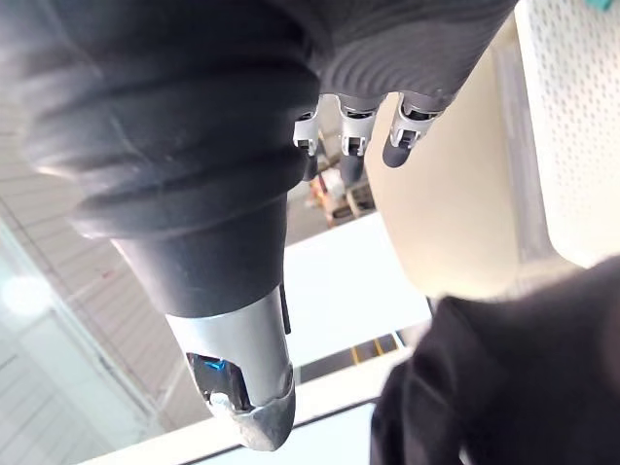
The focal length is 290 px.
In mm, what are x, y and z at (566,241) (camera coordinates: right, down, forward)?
(327, 12, 380)

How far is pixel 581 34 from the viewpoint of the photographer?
289 mm

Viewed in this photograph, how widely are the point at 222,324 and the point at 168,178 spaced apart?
36 millimetres

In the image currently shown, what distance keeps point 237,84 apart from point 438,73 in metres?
0.07

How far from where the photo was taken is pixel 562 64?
0.32 m

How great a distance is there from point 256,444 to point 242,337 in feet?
0.14

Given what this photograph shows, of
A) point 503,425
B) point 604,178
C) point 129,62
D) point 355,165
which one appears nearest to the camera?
point 129,62

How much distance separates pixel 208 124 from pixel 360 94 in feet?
0.21

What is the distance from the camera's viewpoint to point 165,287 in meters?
0.06

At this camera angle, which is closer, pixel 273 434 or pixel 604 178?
pixel 273 434

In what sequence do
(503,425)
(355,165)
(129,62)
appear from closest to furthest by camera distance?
(129,62)
(503,425)
(355,165)

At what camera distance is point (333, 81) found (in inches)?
3.39

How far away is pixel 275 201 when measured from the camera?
0.07 meters

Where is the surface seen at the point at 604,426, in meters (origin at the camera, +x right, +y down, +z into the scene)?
(0.066, 0.043, 0.063)

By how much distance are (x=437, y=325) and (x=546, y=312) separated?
28mm

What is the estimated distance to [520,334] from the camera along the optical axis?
0.08 meters

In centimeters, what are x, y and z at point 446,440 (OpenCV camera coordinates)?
(3.5, 5.3, 7.4)

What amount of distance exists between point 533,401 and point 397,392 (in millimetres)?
37

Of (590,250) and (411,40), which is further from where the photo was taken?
(590,250)

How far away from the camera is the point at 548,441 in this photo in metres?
0.07

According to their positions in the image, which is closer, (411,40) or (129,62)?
(129,62)

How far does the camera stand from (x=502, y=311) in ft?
0.27

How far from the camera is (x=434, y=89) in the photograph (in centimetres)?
10.3
